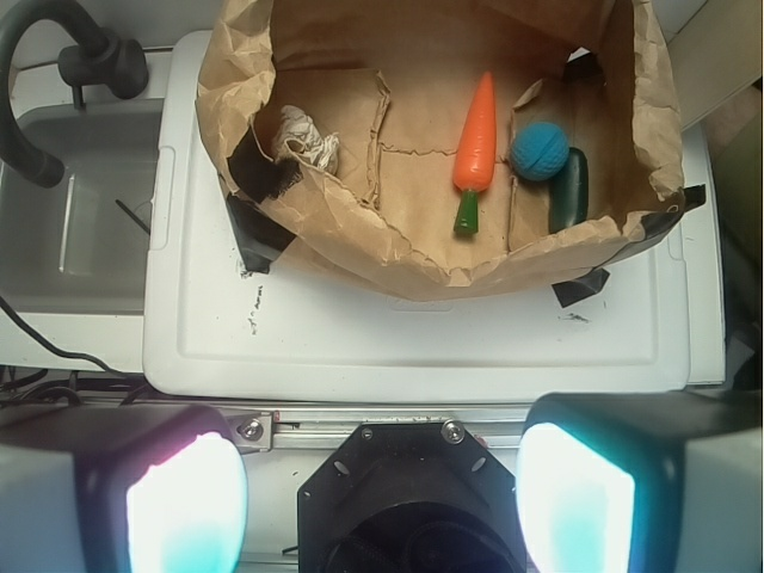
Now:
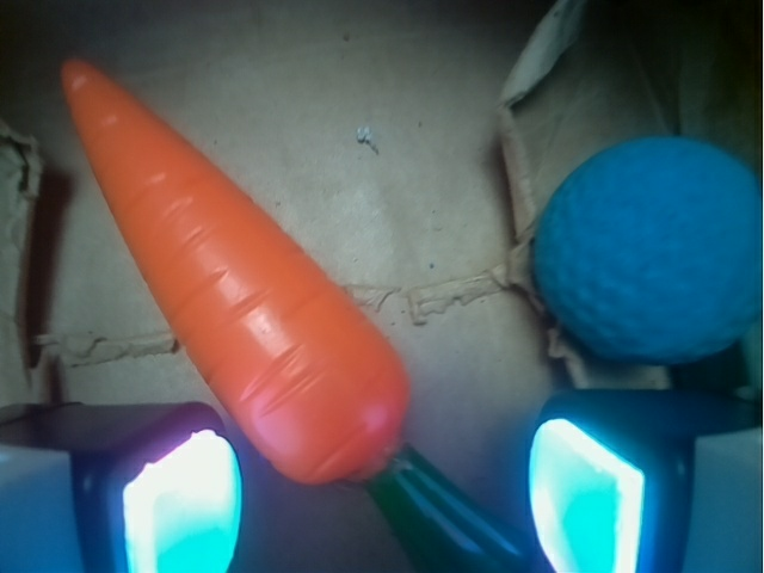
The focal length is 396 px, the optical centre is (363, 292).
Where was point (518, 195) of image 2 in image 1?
[512, 134]
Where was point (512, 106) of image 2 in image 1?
[515, 110]
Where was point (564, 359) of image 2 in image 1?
[513, 178]
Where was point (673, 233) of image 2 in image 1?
[535, 140]
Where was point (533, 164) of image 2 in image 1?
[520, 127]
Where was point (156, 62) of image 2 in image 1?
[420, 77]
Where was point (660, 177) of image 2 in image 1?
[537, 129]
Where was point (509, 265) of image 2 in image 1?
[506, 153]
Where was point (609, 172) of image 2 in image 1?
[529, 128]
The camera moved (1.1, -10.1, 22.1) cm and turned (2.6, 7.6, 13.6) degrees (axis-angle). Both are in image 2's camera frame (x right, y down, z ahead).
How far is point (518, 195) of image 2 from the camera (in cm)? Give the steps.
Match in image 1: (512, 134)
Lens distortion: small
With the camera's turn undone = (512, 134) rotated by (-2.6, -7.6, -13.6) degrees = (416, 136)
Parallax in x = 416 − 518 = -102 px
Pixels from centre = 416 − 363 = 53 px
Depth = (focal length × move right − pixels from centre × move ahead) ÷ parallax = (396 × 1.1 − 53 × 22.1) ÷ (-102) = (435.6 − 1171.3) ÷ (-102) = -735.7 ÷ (-102) = 7.2 cm
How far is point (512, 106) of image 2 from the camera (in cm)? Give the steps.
Match in image 1: (515, 110)
Lens distortion: small
With the camera's turn undone = (515, 110) rotated by (-2.6, -7.6, -13.6) degrees = (414, 114)
Parallax in x = 414 − 512 = -98 px
Pixels from centre = 414 − 363 = 51 px
Depth = (focal length × move right − pixels from centre × move ahead) ÷ parallax = (396 × 1.1 − 51 × 22.1) ÷ (-98) = (435.6 − 1127.1) ÷ (-98) = -691.5 ÷ (-98) = 7.1 cm
